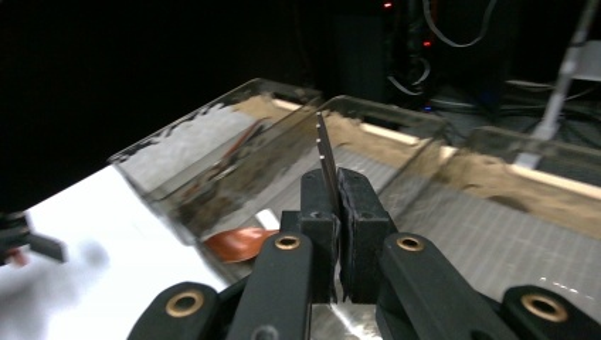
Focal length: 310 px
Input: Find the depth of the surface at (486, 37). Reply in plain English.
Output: Roughly 133.3 cm from the viewpoint.
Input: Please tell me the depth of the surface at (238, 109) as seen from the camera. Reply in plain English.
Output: I'd say 52.8 cm.
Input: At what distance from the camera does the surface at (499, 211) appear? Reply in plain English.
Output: The surface at (499, 211) sits about 31.4 cm away.
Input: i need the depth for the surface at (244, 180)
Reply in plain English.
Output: I'd estimate 35.3 cm.
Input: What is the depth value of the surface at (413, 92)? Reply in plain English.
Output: I'd say 156.0 cm.
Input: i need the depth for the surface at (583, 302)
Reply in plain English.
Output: About 23.7 cm from the camera.
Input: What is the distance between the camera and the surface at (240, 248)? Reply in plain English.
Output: I'd estimate 30.6 cm.
